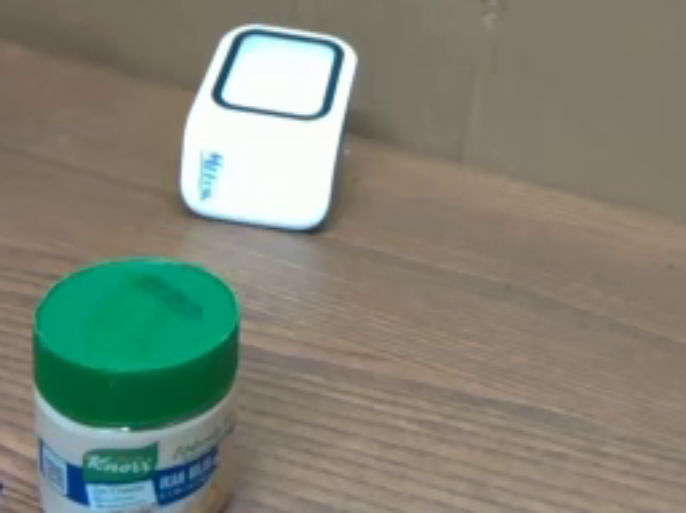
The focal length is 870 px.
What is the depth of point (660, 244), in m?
0.587
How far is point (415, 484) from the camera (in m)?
0.352
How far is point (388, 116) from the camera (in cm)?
67.1
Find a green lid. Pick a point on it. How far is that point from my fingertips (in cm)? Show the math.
Where the fingertips would meet: at (449, 506), depth: about 9.5 cm
Green lid: at (134, 343), depth: about 26.7 cm
Ahead = object depth - fingertip depth = 26.7 - 9.5 = 17.2 cm
Right of the fingertips: about -9.8 cm
Down from the fingertips: about 1.3 cm
Straight-line distance = sqrt(ahead^2 + right^2 + down^2) = sqrt(17.2^2 + (-9.8)^2 + 1.3^2) = 19.8 cm
